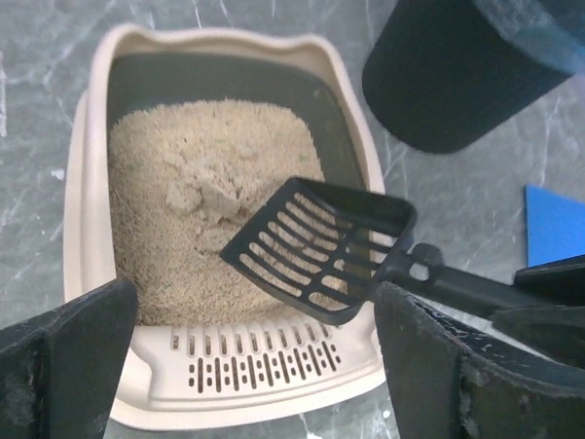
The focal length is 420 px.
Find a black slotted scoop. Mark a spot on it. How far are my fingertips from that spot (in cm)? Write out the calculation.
Where the fingertips would meet: at (254, 285), depth: about 14.9 cm
Black slotted scoop: at (319, 247), depth: about 30.2 cm
Ahead = object depth - fingertip depth = 30.2 - 14.9 = 15.3 cm
Right of the fingertips: about 4.1 cm
Down from the fingertips: about -0.9 cm
Straight-line distance = sqrt(ahead^2 + right^2 + down^2) = sqrt(15.3^2 + 4.1^2 + (-0.9)^2) = 15.9 cm
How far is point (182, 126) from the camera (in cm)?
44.8
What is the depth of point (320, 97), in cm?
46.4
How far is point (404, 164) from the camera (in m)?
0.53
